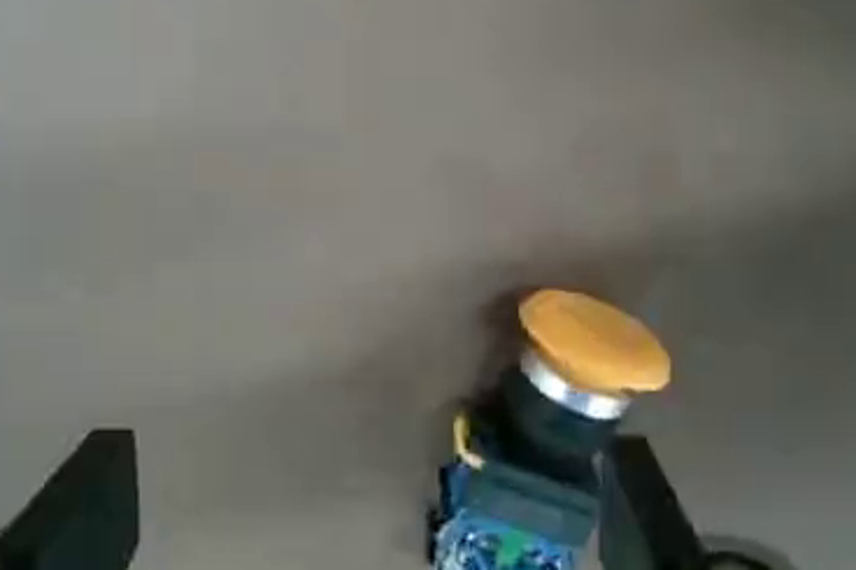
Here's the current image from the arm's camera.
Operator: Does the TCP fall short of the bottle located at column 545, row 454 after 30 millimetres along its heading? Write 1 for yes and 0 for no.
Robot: 1
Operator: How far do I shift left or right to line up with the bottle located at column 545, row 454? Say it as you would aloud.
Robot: Thirty-seven millimetres to the right.
